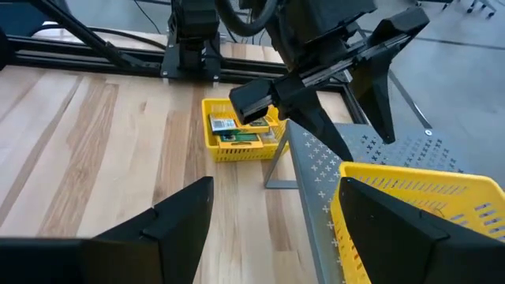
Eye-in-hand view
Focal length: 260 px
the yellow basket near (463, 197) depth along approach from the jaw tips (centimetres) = 11
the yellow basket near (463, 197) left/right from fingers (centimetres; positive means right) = 19
